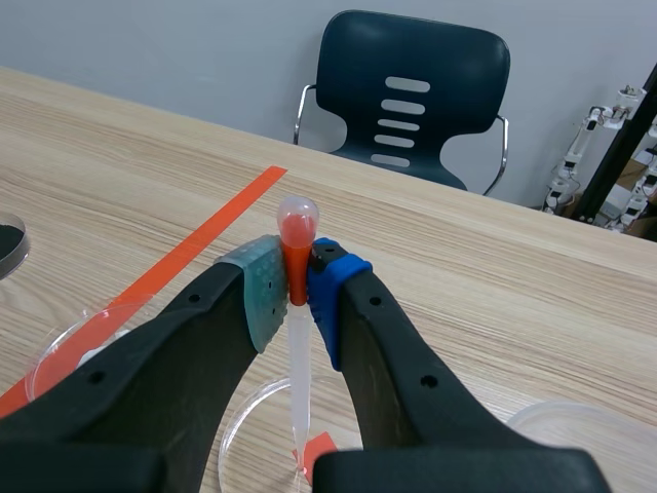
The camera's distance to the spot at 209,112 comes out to 105 centimeters.
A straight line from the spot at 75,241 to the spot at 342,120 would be 90 centimeters long.
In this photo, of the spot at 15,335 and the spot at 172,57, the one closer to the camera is the spot at 15,335.
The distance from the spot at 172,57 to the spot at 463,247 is 89 centimeters.
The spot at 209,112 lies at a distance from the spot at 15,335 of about 92 centimeters.
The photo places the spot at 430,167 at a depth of 110 centimeters.
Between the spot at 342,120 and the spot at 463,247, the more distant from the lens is the spot at 342,120.
